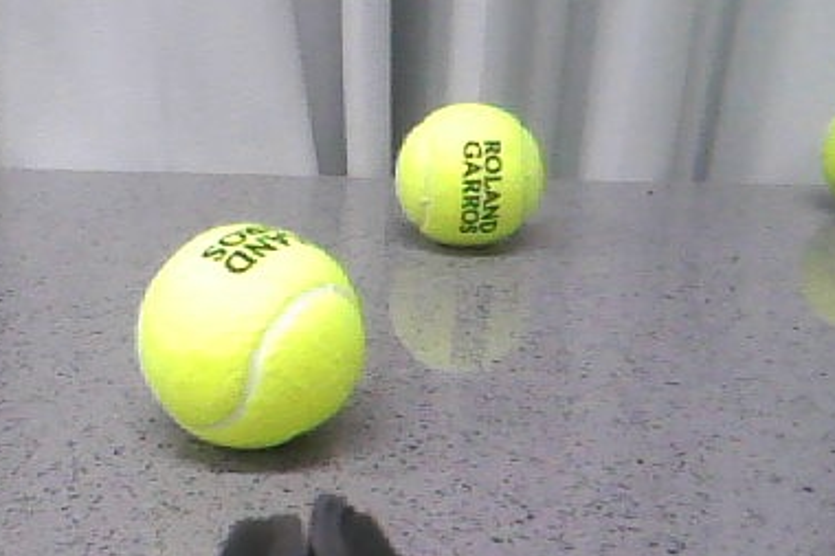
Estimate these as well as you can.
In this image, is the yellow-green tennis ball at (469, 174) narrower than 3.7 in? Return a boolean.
True

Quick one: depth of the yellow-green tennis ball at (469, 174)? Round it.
Roughly 0.49 m.

